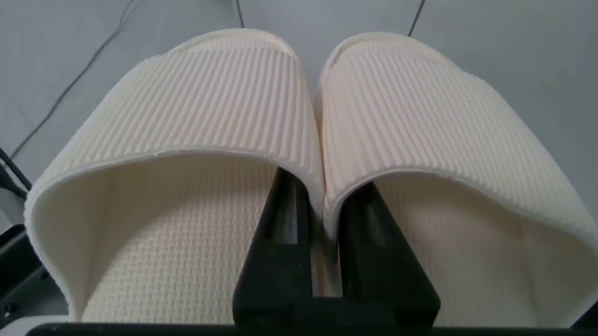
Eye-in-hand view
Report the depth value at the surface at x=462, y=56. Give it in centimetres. It's 39.9 cm away.
